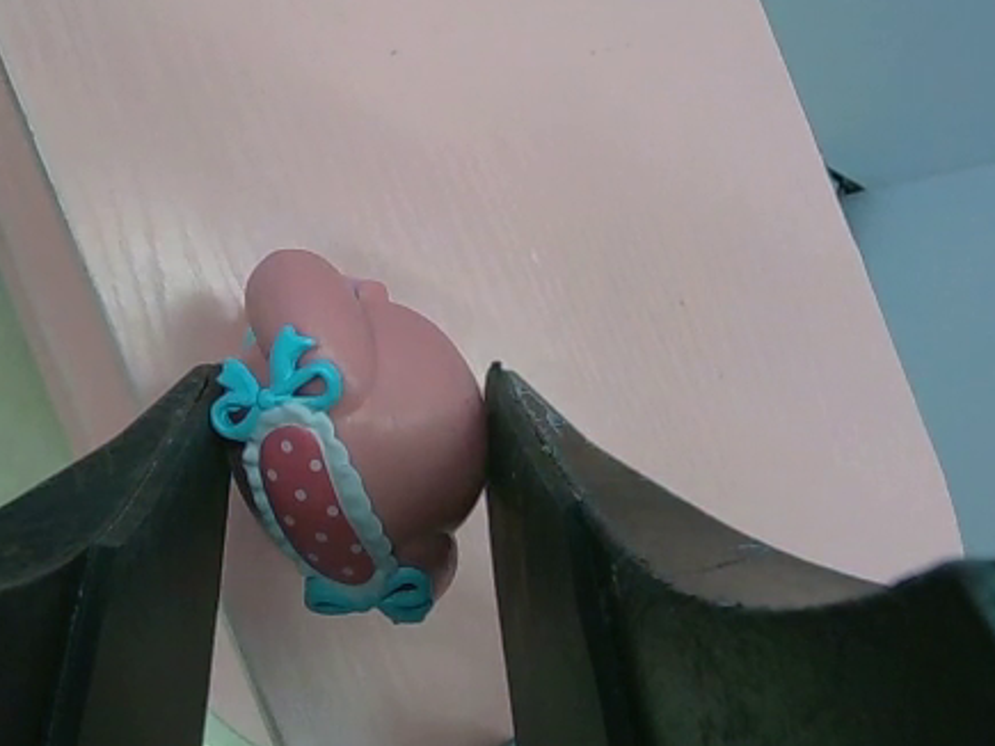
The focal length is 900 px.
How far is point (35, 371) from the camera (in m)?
0.492
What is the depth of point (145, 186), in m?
0.171
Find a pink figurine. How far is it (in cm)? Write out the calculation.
Position in the image: (351, 408)
Edge pixels: (304, 586), (390, 299)
Apparent size = √((390 − 304)² + (586 − 299)²) = 300 px
Actual size ≈ 4.5 cm
Distance from the camera = focal length × actual size / apparent size = 900 × 4.5 / 300 = 13.5 cm
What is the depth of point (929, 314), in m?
0.667
